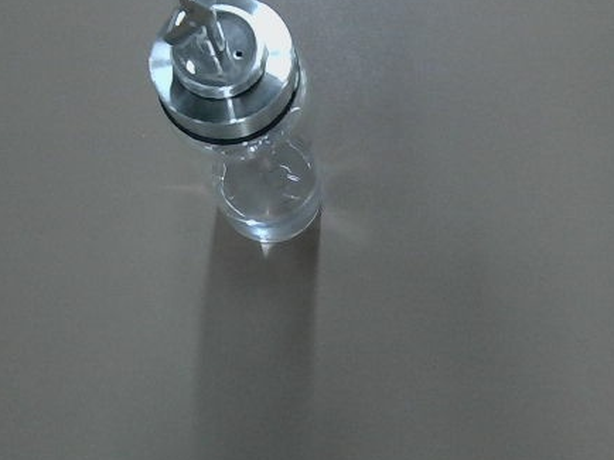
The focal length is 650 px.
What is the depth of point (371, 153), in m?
0.39
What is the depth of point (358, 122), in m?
0.40
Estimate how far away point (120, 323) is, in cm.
36.7
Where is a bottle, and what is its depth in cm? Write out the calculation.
Pixel: (227, 71)
Opposite edges: (172, 121), (303, 68)
Span in the image = √((303 - 172)² + (121 - 68)²) = 141 px
Real span ≈ 5.2 cm
Distance from the camera = focal length × real span / span in the image = 650 × 5.2 / 141 = 24.0 cm
